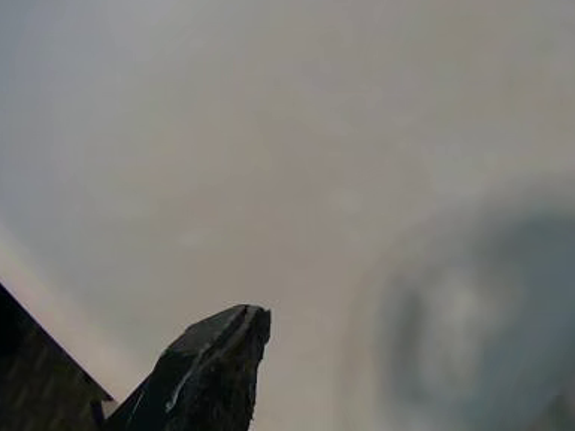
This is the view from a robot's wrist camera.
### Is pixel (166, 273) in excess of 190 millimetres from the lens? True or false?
True

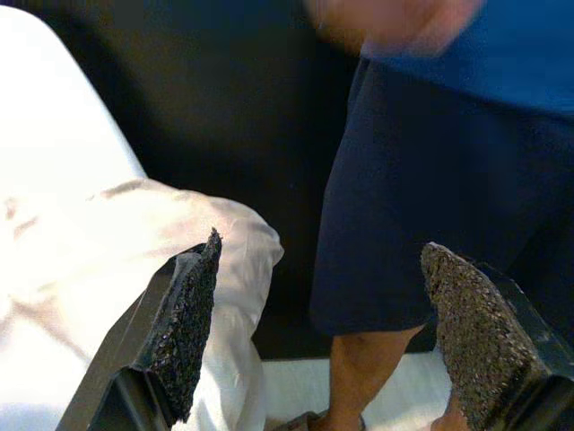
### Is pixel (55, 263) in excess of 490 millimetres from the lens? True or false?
False

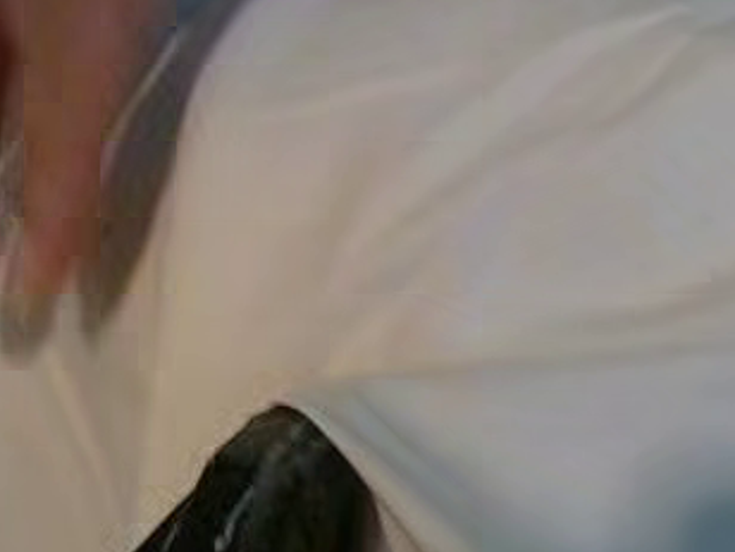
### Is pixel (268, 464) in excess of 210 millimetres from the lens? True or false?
False

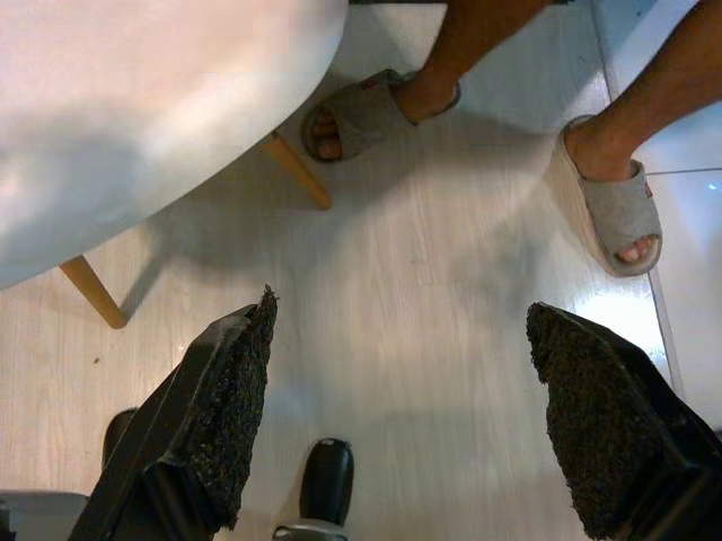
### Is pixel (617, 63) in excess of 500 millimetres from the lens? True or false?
True

